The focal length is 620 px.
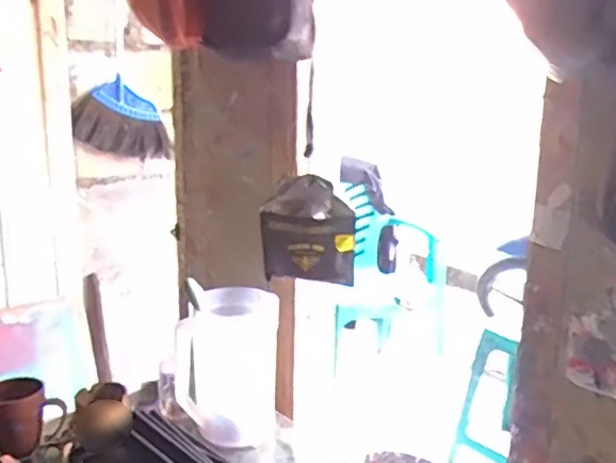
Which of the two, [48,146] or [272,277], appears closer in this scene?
[272,277]

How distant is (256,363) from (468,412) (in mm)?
1207

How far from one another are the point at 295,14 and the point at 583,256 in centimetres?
46.8

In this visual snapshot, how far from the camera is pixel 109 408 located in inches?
38.61

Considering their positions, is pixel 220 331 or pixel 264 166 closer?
pixel 220 331

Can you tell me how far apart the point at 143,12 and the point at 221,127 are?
22.1cm

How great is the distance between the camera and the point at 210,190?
49.51 inches

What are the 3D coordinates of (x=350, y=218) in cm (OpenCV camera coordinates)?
(6.2, -2.0, 92.2)

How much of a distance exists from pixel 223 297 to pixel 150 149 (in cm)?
140.4

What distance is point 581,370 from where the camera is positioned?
0.662m

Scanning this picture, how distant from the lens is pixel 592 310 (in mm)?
638

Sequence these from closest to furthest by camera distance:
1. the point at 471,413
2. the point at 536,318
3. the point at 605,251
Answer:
the point at 605,251 < the point at 536,318 < the point at 471,413

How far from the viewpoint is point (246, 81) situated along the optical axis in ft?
3.295

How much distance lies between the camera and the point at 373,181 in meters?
2.866

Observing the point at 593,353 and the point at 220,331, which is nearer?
the point at 593,353

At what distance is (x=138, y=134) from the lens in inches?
92.51

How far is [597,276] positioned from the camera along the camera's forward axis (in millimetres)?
623

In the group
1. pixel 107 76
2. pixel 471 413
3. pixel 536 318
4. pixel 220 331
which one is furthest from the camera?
pixel 107 76

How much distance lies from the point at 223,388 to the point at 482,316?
188.3 centimetres

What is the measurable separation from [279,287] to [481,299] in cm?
175.4

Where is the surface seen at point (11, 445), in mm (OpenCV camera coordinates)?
(-450, 324, 942)

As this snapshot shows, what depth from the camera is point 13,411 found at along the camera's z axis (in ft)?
3.073

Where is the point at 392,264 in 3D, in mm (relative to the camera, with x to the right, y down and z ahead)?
(391, 150, 2872)
